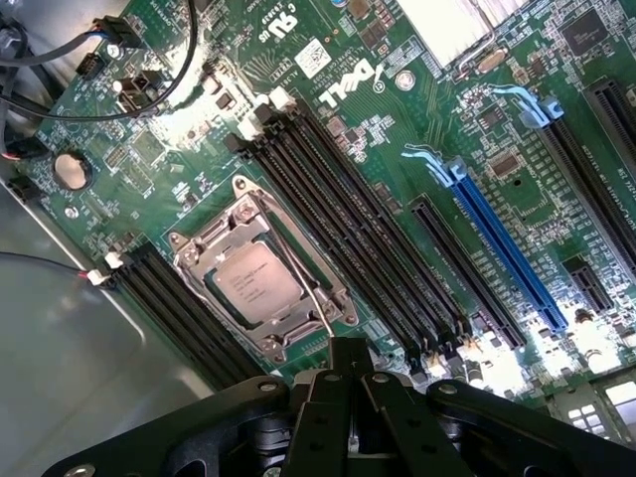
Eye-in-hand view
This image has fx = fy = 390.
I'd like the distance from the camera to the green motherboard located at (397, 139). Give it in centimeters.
17.7

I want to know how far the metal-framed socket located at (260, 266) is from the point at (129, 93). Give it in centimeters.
10.7

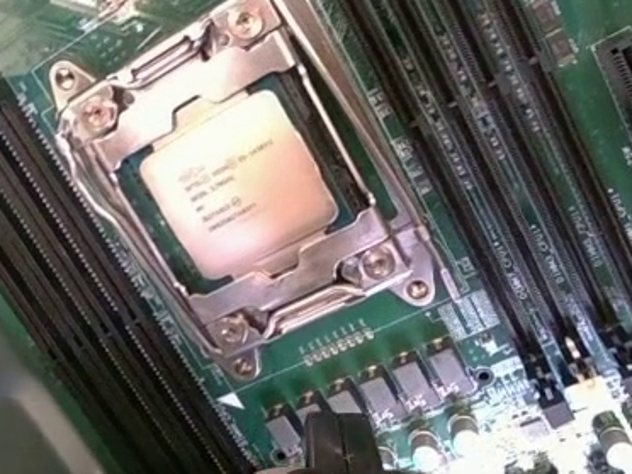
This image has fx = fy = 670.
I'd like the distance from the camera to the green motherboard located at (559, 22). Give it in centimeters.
15.9

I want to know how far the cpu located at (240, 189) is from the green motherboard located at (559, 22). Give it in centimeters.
8.6

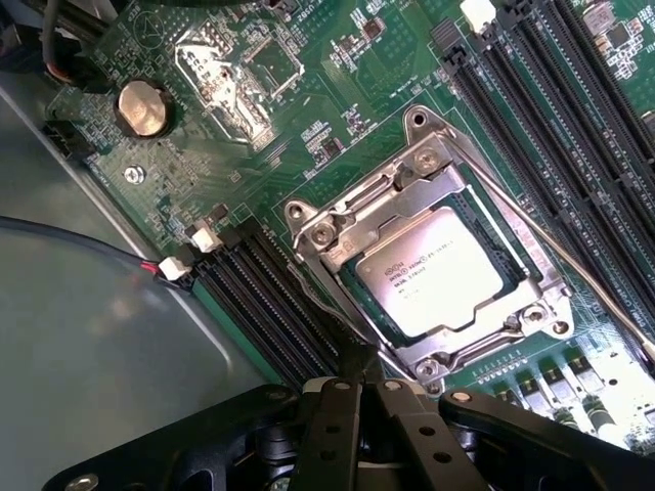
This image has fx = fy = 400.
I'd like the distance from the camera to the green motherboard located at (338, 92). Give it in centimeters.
14.1

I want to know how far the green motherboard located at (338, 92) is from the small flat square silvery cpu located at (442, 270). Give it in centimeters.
7.4

